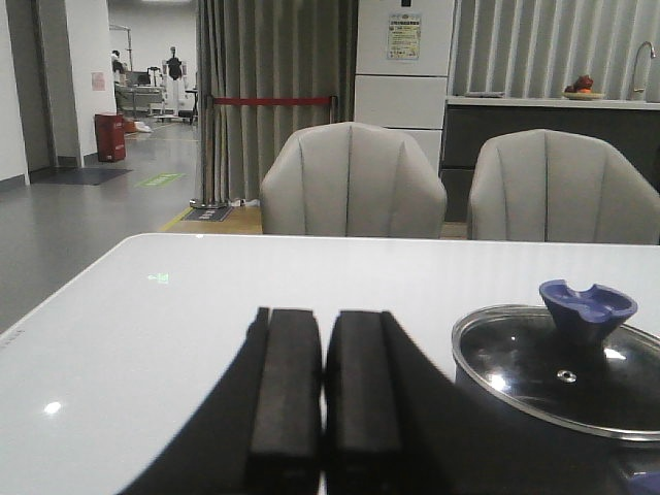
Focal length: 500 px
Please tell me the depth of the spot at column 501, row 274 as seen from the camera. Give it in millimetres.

769 mm

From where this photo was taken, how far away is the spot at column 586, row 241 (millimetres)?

1339 mm

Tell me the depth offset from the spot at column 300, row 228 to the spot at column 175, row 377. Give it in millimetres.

-869 mm

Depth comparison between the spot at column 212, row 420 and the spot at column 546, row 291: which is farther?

The spot at column 546, row 291

